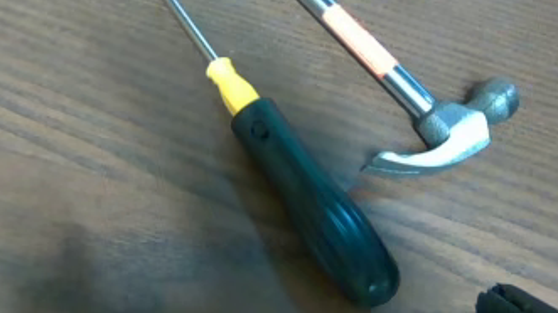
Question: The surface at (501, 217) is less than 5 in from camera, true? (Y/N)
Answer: N

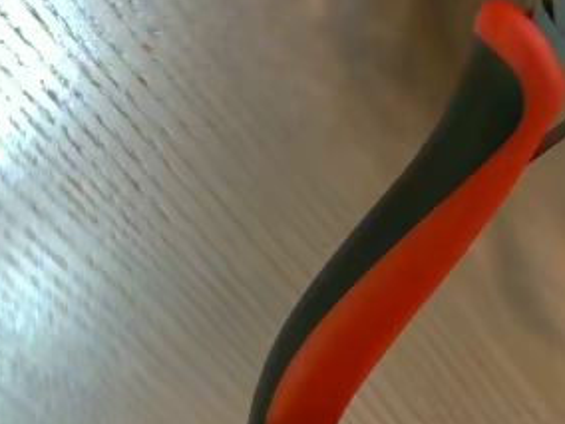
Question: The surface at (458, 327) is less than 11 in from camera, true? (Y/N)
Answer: Y

